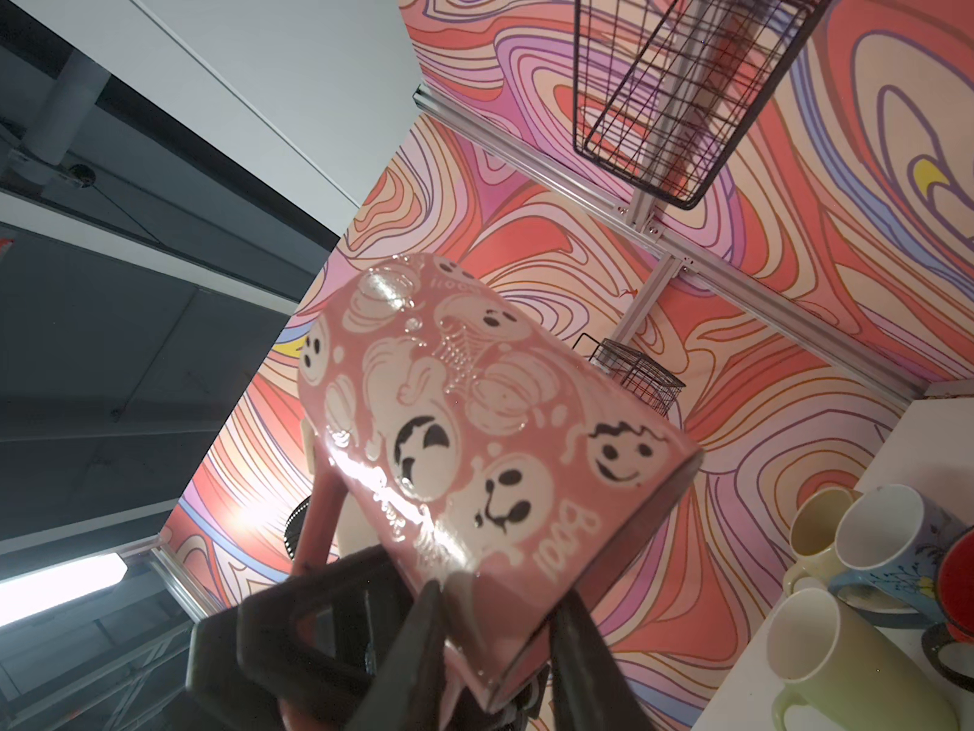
Measured left/right from the fingertips, the handle located at (937,638) sits 31.3 centimeters to the right.
Measured left/right from the fingertips, the pink mug sits 0.6 centimeters to the right.
From the viewpoint of this photo, the pink mug is 8.4 centimeters away.
Projected onto the approach axis, the distance from the fingertips to the handle located at (937,638) comes to 10.8 centimeters.
On the wrist cam picture, the handle located at (937,638) is away from where the fingers aim, vertically, by 19.7 centimeters down.
